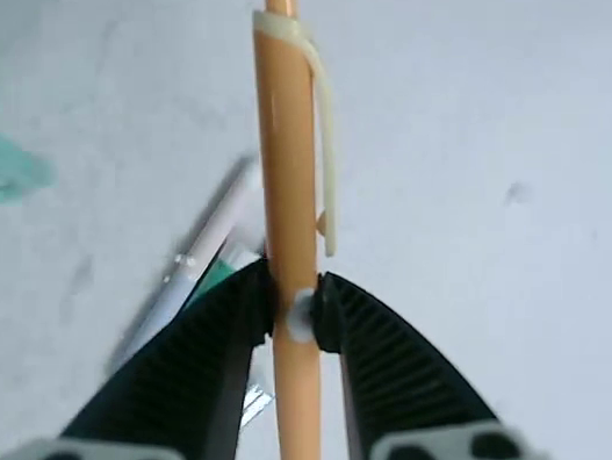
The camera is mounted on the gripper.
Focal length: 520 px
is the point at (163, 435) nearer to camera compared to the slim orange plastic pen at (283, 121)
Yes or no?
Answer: yes
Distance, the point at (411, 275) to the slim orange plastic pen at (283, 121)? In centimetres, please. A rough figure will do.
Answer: 21cm
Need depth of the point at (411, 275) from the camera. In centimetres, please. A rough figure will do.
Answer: 31cm
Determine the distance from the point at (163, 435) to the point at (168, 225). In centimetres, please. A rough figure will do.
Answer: 20cm
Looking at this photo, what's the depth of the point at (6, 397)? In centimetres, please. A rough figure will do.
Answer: 26cm
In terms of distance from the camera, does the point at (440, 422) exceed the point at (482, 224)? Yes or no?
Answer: no
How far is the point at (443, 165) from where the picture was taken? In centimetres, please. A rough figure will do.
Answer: 30cm
